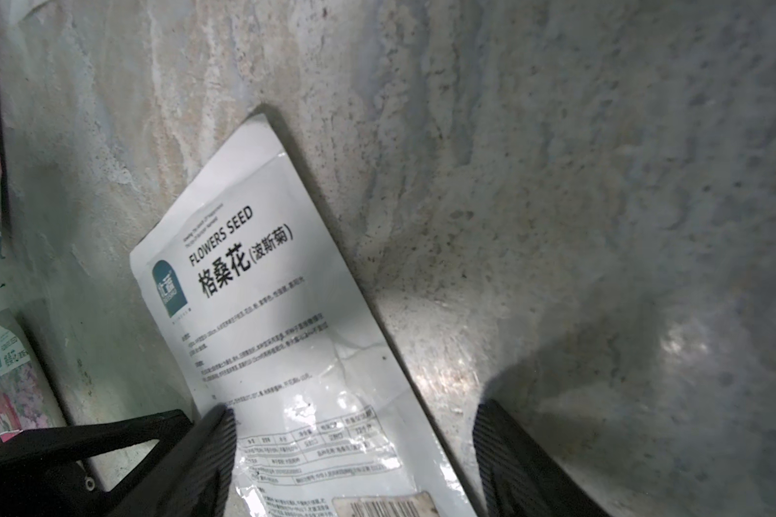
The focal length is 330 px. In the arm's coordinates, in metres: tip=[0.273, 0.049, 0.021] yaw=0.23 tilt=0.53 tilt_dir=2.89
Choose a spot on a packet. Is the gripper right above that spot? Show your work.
Packet: pixel (255, 302)
Spot straight below the gripper: (372, 385)
Error right in the image ≈ -0.049 m
Error up in the image ≈ 0.018 m
Image right, in the arm's axes = (cos(yaw), sin(yaw)) = (cos(0.23), sin(0.23)) = (0.974, 0.228)
Image up, in the arm's axes = (-sin(yaw), cos(yaw)) = (-0.228, 0.974)
Move = error right × image right + error up × image up = -0.049 × (0.974, 0.228) + 0.018 × (-0.228, 0.974) = (-0.052, 0.006) m
New position = tip + move = (0.273, 0.049) + (-0.052, 0.006) = (0.221, 0.055) m
Length of the move = √((-0.052)² + 0.006²) = 0.052 m
Lined up (within 0.02 m)? 0.052 ≥ 0.02, so no
